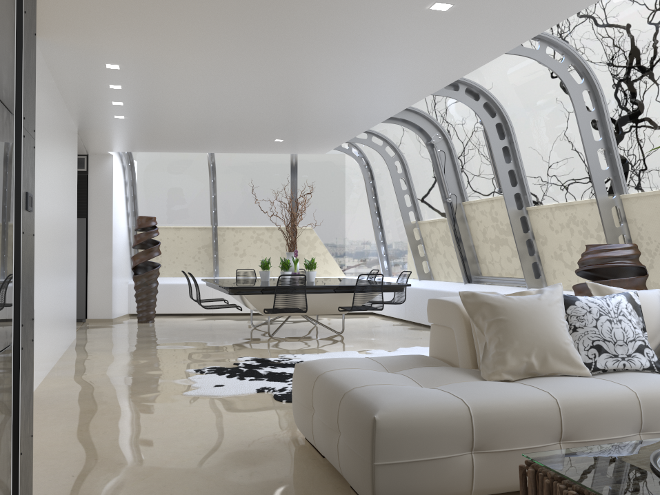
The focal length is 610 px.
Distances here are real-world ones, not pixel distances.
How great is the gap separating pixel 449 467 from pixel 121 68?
484 cm

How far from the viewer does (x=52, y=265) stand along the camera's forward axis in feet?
20.3

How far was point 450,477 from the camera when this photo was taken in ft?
8.51

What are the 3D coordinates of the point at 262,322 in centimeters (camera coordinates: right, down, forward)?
(-117, 129, 1057)

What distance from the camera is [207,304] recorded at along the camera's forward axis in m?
11.7

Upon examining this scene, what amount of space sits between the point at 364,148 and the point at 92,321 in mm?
5706

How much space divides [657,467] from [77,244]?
10249 mm

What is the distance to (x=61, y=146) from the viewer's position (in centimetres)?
686

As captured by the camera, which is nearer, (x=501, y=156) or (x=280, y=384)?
(x=280, y=384)

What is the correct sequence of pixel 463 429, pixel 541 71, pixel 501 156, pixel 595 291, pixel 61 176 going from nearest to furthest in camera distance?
pixel 463 429, pixel 595 291, pixel 541 71, pixel 61 176, pixel 501 156

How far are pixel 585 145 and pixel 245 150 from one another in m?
5.81

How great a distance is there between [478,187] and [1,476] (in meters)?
7.44

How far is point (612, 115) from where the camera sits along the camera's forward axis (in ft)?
19.5

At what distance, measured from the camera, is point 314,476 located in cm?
311

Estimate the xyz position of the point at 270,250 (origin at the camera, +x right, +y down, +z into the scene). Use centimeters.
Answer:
(-117, 6, 1212)

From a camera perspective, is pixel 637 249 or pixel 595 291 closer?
pixel 595 291

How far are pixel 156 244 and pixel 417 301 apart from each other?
461 centimetres

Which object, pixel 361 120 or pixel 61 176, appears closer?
pixel 61 176

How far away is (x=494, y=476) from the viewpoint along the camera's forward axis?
2661mm

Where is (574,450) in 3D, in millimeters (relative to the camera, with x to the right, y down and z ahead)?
(867, 721, 2159)

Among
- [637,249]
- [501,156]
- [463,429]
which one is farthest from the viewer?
[501,156]

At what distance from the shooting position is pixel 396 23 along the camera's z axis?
467 cm

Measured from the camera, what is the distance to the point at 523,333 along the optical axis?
126 inches
